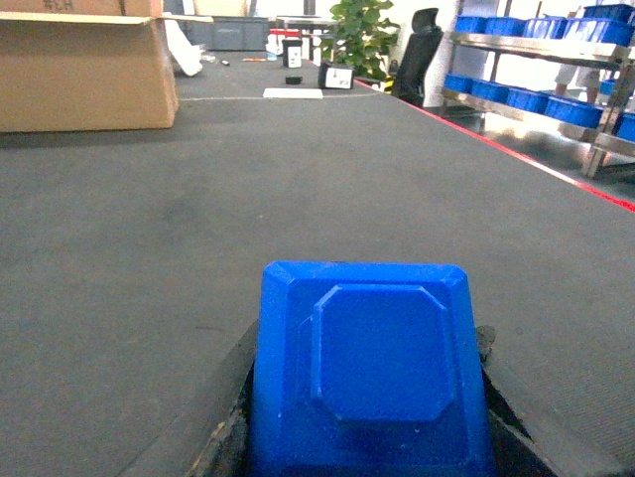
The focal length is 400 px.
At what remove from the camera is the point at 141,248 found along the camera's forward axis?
1.746ft

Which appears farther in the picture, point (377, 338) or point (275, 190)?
point (275, 190)

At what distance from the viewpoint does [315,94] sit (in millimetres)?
1465

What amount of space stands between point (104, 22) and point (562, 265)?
3.087 ft

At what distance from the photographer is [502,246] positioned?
57.1 centimetres

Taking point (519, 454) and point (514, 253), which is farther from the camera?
point (514, 253)

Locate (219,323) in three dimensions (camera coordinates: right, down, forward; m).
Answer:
(-0.110, 0.077, 0.412)

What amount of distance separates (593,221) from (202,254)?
2.030ft

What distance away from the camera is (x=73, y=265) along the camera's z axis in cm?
49.4

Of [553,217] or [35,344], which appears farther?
[553,217]

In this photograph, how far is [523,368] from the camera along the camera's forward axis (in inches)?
14.73

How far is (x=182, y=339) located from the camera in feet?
1.279

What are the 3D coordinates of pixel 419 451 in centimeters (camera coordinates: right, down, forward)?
(1.5, 3.4, 6.7)

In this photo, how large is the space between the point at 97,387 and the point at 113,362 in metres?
0.028

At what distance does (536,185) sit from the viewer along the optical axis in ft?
2.615

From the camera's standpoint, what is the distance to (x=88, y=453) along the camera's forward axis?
29.0 centimetres

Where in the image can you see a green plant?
(363, 35)

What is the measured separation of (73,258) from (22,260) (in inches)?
2.37
